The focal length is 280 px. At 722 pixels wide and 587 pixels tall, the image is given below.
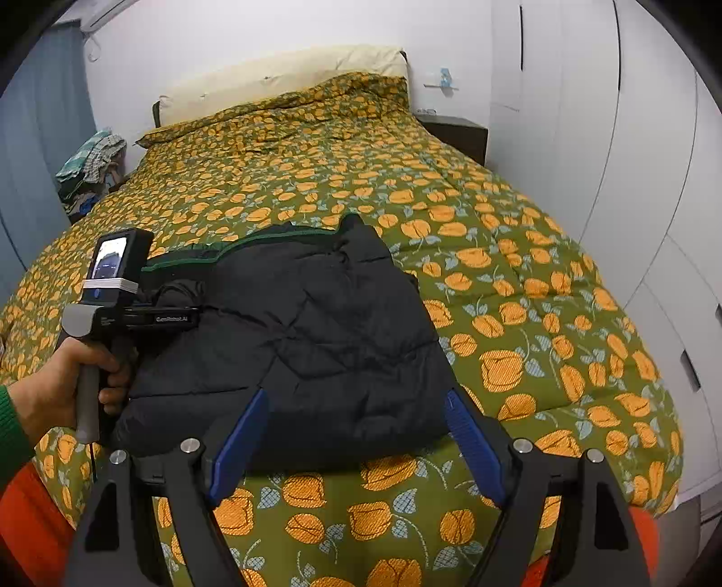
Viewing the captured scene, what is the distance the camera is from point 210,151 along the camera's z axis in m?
1.023

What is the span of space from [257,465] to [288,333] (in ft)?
0.344

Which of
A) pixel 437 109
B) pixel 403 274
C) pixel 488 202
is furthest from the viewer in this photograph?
pixel 437 109

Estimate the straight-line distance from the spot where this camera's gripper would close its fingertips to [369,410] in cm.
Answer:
5.2

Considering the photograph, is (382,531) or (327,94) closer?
(382,531)

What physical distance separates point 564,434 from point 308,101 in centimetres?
161.2

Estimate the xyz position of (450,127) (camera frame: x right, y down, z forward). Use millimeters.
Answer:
(525, -1010, 1219)

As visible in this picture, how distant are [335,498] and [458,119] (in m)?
1.923

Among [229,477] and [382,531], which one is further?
[382,531]

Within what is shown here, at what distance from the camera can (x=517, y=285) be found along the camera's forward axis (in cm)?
31.7

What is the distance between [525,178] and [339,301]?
161.6cm

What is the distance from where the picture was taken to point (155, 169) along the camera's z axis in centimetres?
104.5

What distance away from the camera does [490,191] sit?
0.479m

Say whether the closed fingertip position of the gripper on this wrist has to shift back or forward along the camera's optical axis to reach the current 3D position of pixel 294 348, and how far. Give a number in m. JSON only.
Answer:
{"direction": "forward", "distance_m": 0.068}

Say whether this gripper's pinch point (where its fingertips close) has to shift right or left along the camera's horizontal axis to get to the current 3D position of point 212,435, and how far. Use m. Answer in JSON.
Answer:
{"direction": "left", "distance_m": 0.047}

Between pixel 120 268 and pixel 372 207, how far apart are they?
1.328 ft

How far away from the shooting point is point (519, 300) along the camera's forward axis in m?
0.302

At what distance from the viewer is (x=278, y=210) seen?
51.1cm

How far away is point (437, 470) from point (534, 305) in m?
0.232

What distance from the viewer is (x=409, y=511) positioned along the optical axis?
0.164m

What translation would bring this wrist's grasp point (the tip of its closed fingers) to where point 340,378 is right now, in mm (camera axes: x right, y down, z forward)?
(-10, 8, 54)

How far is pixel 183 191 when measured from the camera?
28.30 inches

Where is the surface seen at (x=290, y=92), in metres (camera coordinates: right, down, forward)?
(-0.344, -1.179, 1.123)

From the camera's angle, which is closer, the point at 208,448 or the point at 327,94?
the point at 208,448

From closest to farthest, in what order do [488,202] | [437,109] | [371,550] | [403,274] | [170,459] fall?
[170,459], [371,550], [403,274], [488,202], [437,109]

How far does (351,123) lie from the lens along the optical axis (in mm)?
1094

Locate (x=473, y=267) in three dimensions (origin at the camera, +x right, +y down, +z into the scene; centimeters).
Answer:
(15.9, -6.0, 34.7)
